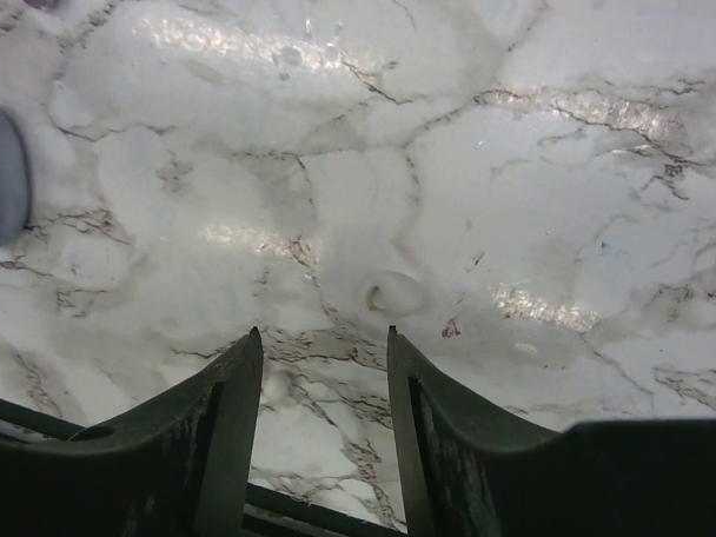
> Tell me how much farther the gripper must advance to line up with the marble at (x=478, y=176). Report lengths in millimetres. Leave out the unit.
59
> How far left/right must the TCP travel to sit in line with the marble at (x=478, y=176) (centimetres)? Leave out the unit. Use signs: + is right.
5.7
